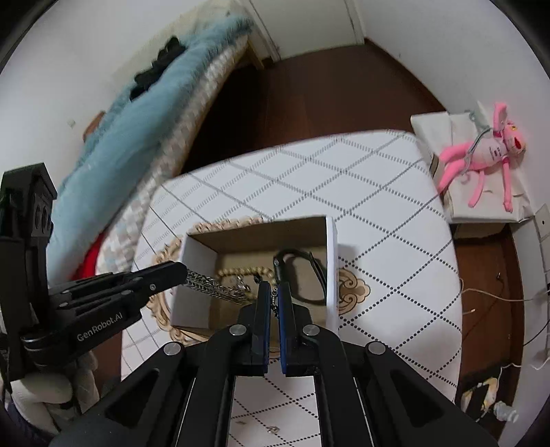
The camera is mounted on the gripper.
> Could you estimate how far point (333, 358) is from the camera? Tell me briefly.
The camera is 6.1 centimeters from point (333, 358).
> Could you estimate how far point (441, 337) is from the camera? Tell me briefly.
The camera is 15.4 centimeters from point (441, 337).
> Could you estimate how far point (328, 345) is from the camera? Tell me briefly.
The camera is 6.8 centimeters from point (328, 345).
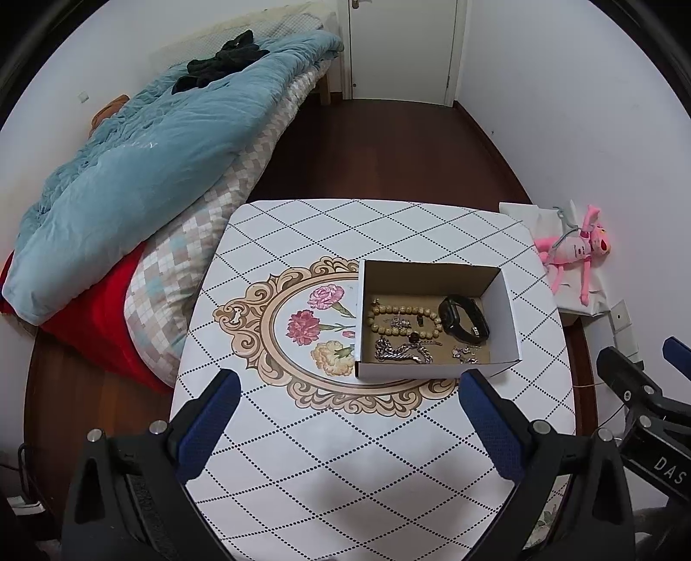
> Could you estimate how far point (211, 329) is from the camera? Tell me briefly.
The camera is 32.9 centimeters from point (211, 329).
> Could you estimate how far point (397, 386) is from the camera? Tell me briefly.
The camera is 29.0 centimeters from point (397, 386).
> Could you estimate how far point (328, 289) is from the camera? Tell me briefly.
The camera is 35.7 centimeters from point (328, 289).
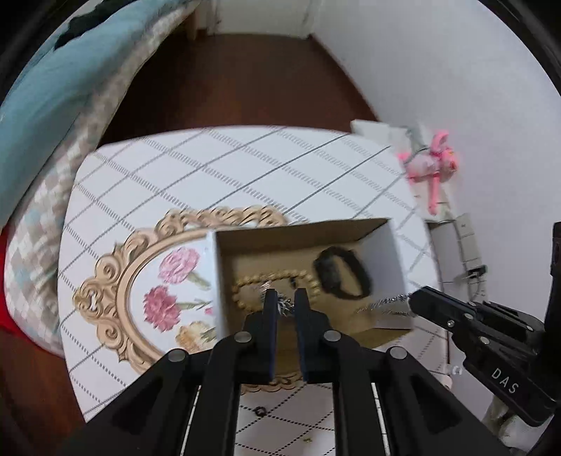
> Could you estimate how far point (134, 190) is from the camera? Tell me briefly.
The camera is 22.4 centimeters from point (134, 190).
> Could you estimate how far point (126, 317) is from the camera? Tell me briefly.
The camera is 17.9 centimeters from point (126, 317).
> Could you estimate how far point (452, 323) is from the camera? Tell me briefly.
The camera is 9.7 centimeters from point (452, 323).
